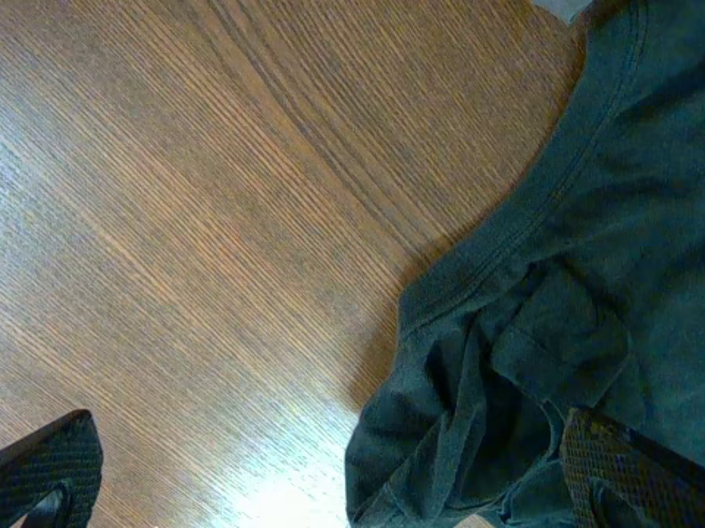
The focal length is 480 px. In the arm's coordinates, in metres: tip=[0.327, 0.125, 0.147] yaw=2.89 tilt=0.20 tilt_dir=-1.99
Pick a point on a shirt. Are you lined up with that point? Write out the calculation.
Shirt: at (525, 352)
Where the gripper would land: (323, 252)
Gap right in the picture ≈ 0.104 m
Gap up in the picture ≈ -0.049 m
Picture right, in the arm's axes = (cos(yaw), sin(yaw)) = (cos(2.89), sin(2.89)) = (-0.969, 0.249)
Picture up, in the arm's axes = (-sin(yaw), cos(yaw)) = (-0.249, -0.969)
Move = gap right × picture right + gap up × picture up = 0.104 × (-0.969, 0.249) + (-0.049) × (-0.249, -0.969) = (-0.089, 0.073) m
Goal = tip + move = (0.327, 0.125) + (-0.089, 0.073) = (0.238, 0.198) m
Length of the move = √((-0.089)² + 0.073²) = 0.115 m
Lined up (within 0.02 m)? 0.115 ≥ 0.02, so no
